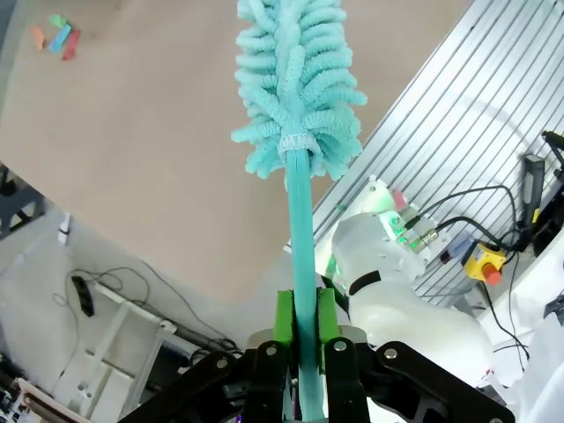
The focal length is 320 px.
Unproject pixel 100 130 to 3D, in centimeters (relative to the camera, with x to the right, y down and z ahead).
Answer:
(-29.0, -13.5, 43.1)

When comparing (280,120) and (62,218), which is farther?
(62,218)

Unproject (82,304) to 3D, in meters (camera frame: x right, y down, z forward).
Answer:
(-1.435, 0.615, 1.882)

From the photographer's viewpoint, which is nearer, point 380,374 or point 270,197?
point 380,374

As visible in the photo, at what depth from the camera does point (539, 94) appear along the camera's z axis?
1.580 ft

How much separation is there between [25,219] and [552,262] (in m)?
2.351

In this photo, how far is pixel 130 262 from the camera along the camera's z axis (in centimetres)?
169.0

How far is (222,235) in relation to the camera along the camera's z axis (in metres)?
0.510

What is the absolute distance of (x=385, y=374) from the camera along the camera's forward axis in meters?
0.093

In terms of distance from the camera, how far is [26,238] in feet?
5.566

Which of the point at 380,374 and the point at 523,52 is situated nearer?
the point at 380,374

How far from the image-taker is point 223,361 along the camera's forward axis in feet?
0.328

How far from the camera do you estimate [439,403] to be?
7.6 centimetres

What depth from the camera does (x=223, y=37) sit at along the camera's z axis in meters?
0.367

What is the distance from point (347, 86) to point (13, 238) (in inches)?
100.55

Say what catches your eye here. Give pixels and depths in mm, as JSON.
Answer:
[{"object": "duster", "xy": [295, 79], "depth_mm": 127}]

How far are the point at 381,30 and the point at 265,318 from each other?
1.684 m

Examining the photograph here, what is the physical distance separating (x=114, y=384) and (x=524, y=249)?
3.102 metres
